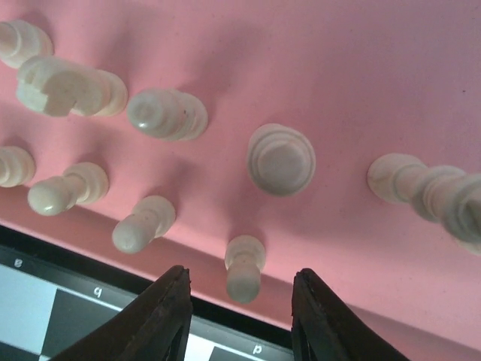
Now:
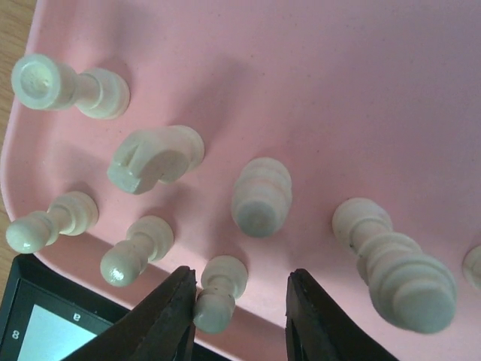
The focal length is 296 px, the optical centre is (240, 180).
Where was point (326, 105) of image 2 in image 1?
[232, 42]
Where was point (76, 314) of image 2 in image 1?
[17, 260]
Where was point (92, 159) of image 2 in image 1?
[23, 113]
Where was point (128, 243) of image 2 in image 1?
[58, 177]
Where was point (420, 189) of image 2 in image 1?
[323, 112]
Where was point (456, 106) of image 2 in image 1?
[343, 33]
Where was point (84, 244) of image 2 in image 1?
[23, 196]
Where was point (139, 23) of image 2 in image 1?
out of view
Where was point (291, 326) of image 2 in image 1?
on the gripper
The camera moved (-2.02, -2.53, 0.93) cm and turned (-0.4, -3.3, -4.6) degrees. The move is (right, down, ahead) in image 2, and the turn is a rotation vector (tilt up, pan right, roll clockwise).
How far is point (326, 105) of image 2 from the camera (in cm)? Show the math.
Same point in image 1: (232, 42)
Lens distortion: small
Without the rotation = (232, 42) rotated by (0.4, 3.3, 4.6) degrees = (260, 40)
Parallax in x = 260 - 326 = -66 px
Pixels from centre = 260 - 240 = 20 px
Depth = (focal length × move right - pixels from centre × move ahead) / parallax = (296 × (-2.02) - 20 × 0.93) / (-66) = (-597.92 - 18.6) / (-66) = -616.52 / (-66) = 9.3 cm
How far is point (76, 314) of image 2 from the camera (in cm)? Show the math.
Same point in image 1: (17, 260)
Lens distortion: small
Without the rotation = (17, 260) rotated by (0.4, 3.3, 4.6) degrees = (38, 238)
Parallax in y = 238 - 314 = -76 px
Pixels from centre = 238 - 180 = 58 px
Depth = (focal length × move down - pixels from centre × move ahead) / parallax = (296 × (-2.53) - 58 × 0.93) / (-76) = (-748.88 - 53.94) / (-76) = -802.82 / (-76) = 10.6 cm
